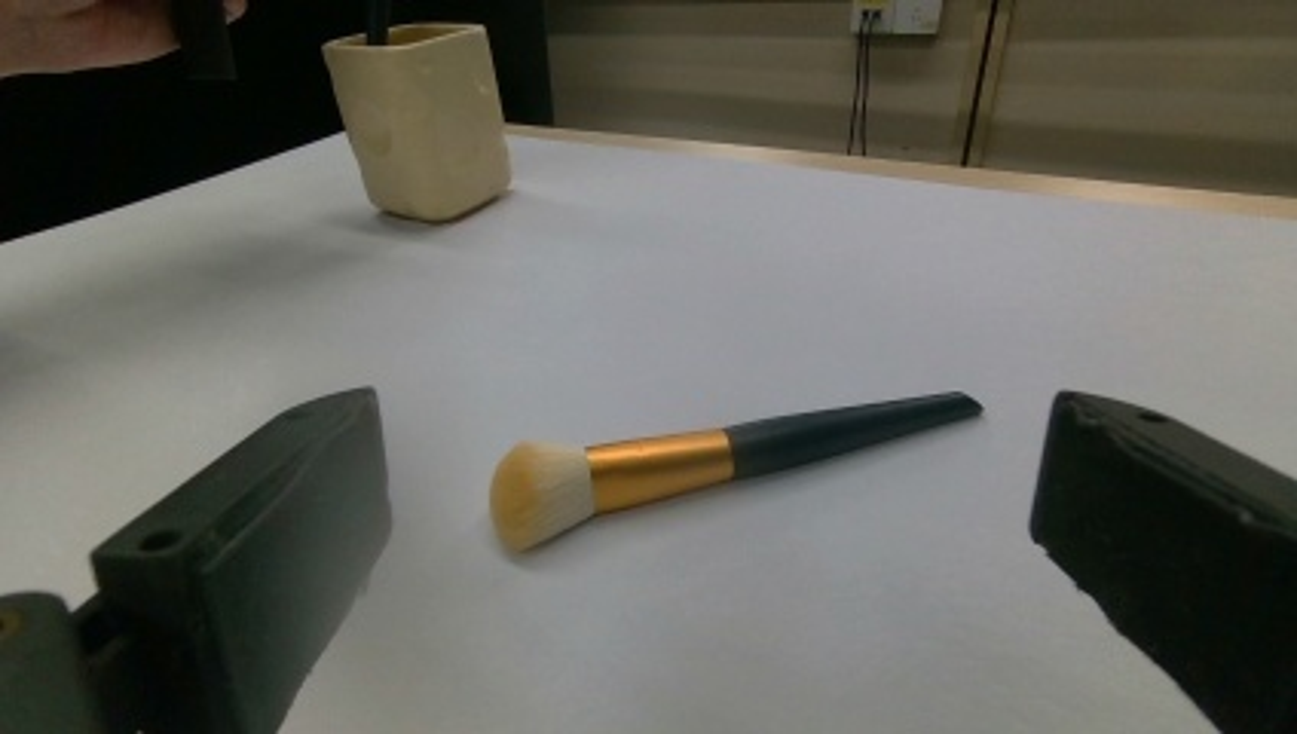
Q1. If the smaller brush at (561, 484) were picked up and set down right beside the cup at (417, 90), would it have moved mostly toward the camera or away from the camera?
A1. away from the camera

Q2. Reading across the image the way English is read, which one comes earlier, the cup at (417, 90) or the gold ferrule at (646, 469)?
A2. the cup

Q3. Would sliding the gold ferrule at (646, 469) a little rightward in the image bring it nearer to the cup at (417, 90)?
A3. no

Q4. Suppose a cable pulls the gold ferrule at (646, 469) and the cup at (417, 90) toward the lens at the same speed. Does the gold ferrule at (646, 469) arrive first?
A4. yes

